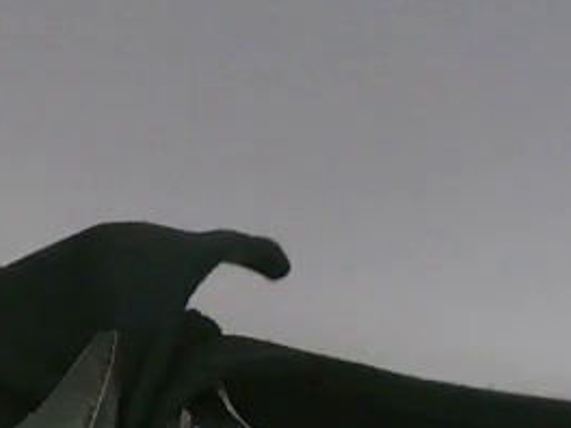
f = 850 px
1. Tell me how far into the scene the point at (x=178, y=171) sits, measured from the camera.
47.4 centimeters.
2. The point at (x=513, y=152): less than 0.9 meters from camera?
Yes.
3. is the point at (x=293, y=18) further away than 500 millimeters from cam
No.
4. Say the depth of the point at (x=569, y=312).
60.5 centimeters.
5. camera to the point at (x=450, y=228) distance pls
52.4 centimeters.
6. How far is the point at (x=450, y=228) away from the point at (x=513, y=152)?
7.2 centimeters.
